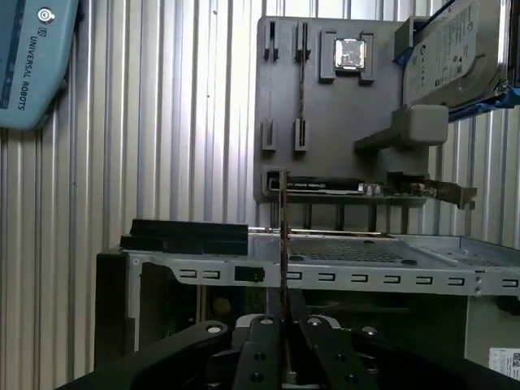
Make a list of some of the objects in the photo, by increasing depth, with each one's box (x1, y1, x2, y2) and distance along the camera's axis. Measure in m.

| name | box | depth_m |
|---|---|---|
| black solid state drive | [268, 175, 365, 195] | 0.301 |
| CPU processor chip | [334, 38, 366, 72] | 0.357 |

